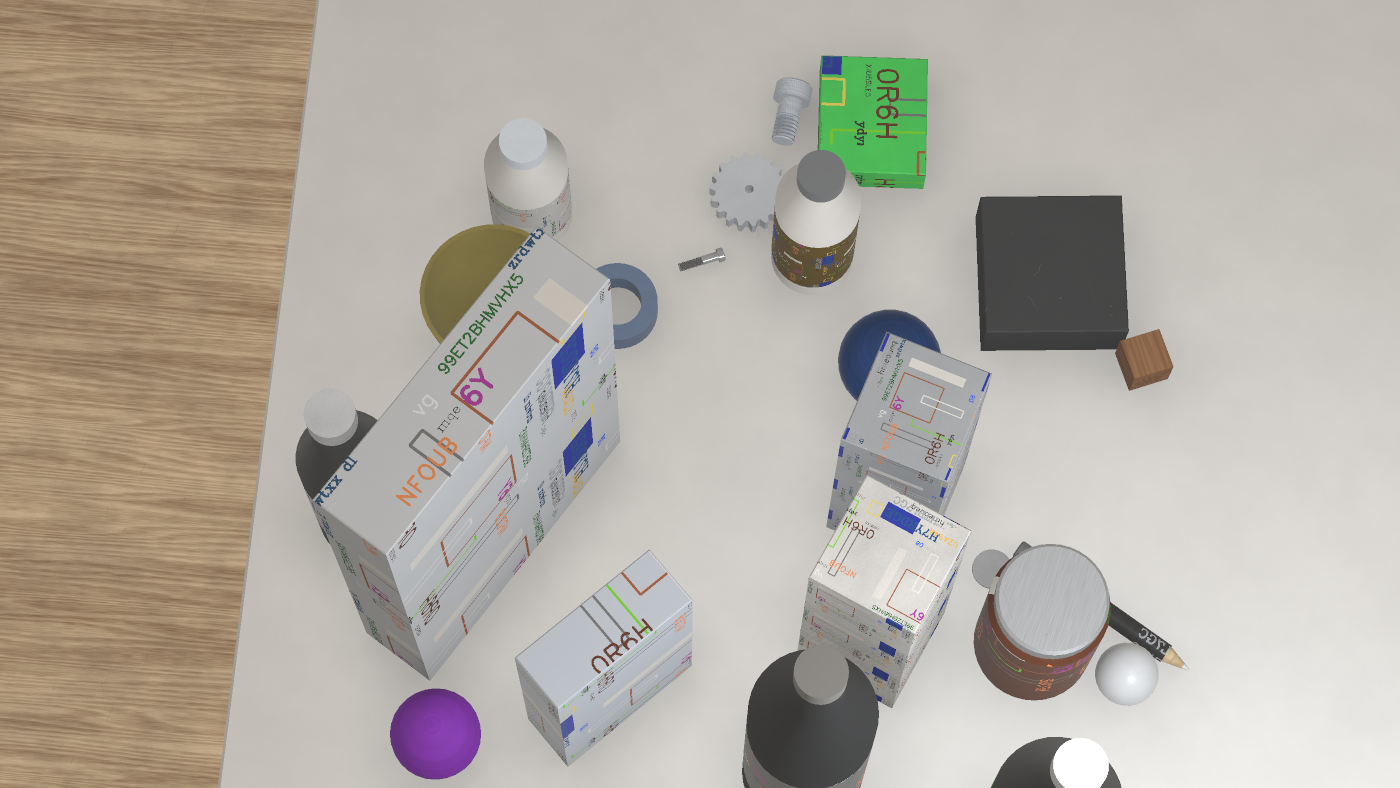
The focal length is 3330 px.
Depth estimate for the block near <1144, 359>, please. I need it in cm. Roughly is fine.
215
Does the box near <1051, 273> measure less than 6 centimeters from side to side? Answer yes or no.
No
